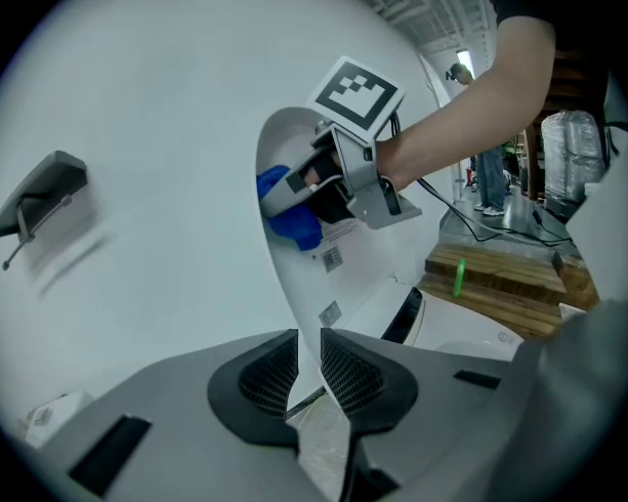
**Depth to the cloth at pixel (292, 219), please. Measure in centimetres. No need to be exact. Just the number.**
19

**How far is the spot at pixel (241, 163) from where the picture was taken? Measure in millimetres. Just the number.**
260

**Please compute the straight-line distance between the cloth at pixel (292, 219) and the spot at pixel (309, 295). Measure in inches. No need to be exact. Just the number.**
6

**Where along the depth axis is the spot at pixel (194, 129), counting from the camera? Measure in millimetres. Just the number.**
208

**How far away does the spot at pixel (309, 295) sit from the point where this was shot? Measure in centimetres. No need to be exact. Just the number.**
29

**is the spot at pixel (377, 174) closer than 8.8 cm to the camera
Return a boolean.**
false

